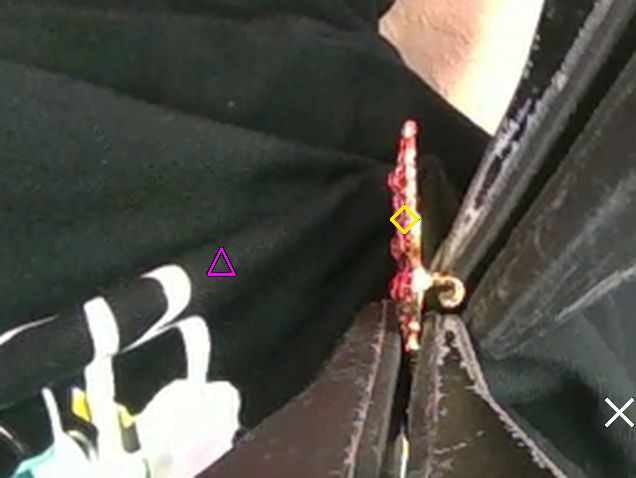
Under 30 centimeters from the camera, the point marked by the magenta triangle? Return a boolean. true
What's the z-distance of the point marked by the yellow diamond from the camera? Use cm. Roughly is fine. Maybe 14 centimeters.
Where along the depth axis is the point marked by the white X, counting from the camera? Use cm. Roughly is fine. Estimated at 18 centimeters.
